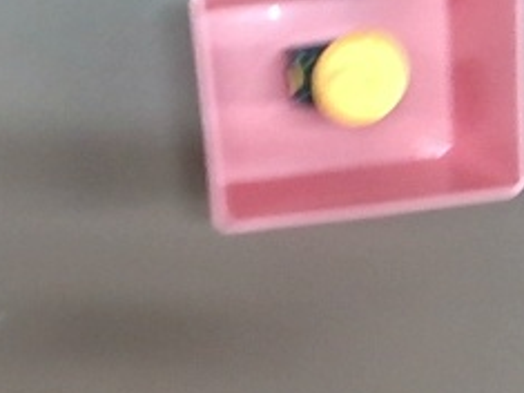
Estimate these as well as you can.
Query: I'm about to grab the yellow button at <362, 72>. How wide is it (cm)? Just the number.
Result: 4.0
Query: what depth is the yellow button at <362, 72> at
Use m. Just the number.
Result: 0.365
